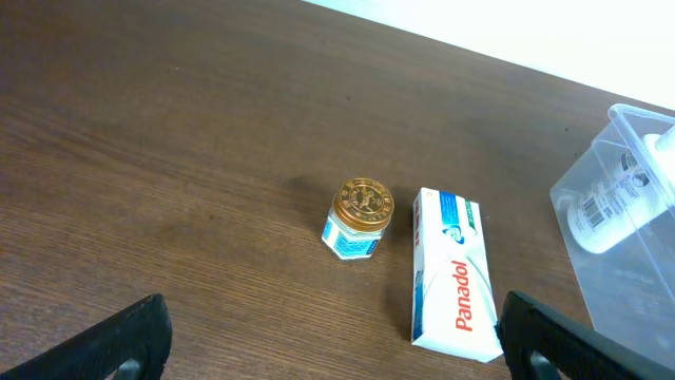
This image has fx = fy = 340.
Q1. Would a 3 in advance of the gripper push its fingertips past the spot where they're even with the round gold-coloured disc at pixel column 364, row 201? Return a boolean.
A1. False

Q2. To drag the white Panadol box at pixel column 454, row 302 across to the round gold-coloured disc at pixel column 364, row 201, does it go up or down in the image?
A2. up

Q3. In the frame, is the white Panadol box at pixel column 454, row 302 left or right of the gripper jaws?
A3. right

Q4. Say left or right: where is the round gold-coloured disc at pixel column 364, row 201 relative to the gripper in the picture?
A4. right

